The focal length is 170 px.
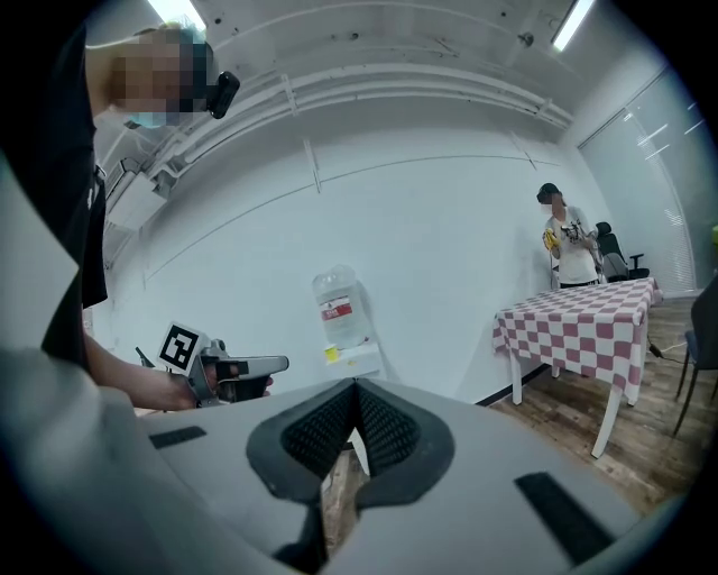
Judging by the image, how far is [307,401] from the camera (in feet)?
0.25

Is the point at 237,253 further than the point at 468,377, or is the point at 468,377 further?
the point at 237,253

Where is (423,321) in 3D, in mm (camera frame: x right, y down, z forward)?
(443, 185, 1118)

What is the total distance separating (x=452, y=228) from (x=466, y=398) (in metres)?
1.30

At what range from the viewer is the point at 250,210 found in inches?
49.52

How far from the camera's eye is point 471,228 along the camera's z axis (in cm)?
114.2

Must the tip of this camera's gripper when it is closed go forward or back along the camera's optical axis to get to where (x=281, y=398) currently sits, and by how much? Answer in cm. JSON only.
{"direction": "back", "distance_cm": 3.2}

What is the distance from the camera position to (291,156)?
127.0 centimetres

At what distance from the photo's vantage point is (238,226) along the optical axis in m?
1.26

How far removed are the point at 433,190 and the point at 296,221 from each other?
1.12 metres

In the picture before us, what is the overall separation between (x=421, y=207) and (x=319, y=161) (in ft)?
3.20

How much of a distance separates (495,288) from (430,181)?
3.276ft

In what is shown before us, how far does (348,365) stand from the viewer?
83.3cm

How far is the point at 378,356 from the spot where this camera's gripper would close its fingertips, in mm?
777

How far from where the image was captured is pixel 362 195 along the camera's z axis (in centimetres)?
120.7

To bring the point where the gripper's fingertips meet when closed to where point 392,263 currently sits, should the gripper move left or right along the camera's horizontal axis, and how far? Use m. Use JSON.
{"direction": "right", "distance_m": 0.237}

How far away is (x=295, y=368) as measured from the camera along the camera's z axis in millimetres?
1145

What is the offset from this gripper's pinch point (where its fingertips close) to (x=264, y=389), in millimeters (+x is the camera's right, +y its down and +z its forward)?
(-147, 100, 128)

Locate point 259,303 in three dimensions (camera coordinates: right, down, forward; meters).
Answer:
(-0.764, 0.069, 1.197)

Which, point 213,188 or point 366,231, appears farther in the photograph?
point 213,188

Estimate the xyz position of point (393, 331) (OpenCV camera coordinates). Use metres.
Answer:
(0.232, 0.252, 1.126)

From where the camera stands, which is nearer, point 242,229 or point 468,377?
point 468,377

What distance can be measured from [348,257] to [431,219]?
694 mm

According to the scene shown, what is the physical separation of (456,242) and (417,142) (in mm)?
1046

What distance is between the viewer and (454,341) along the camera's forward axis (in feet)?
3.58
